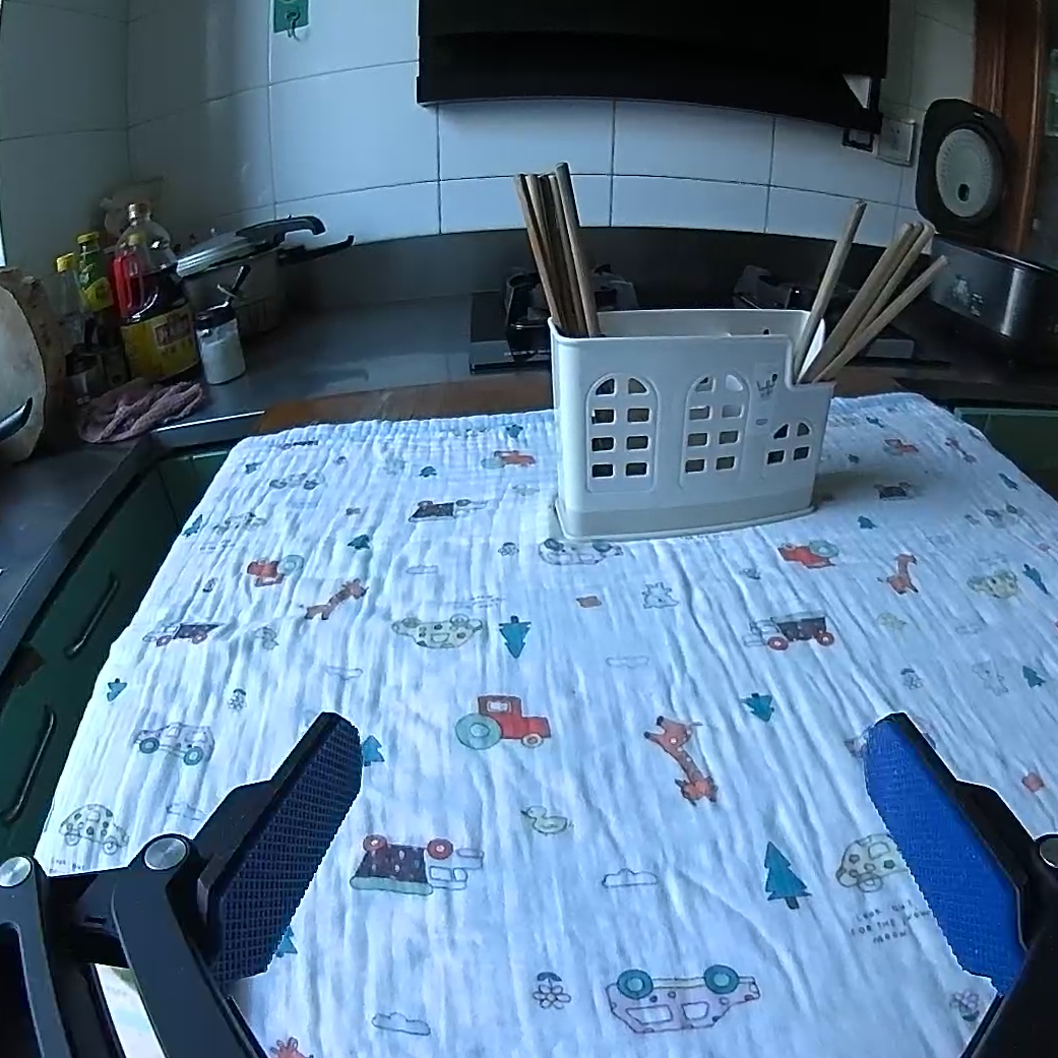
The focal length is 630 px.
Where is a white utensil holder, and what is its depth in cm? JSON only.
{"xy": [683, 425], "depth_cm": 39.0}
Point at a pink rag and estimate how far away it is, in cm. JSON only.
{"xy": [135, 407], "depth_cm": 61.4}
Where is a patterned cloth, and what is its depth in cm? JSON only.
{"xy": [615, 938], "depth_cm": 20.8}
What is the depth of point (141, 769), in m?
0.243
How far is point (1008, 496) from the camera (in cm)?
50.4
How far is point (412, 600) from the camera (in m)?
0.372
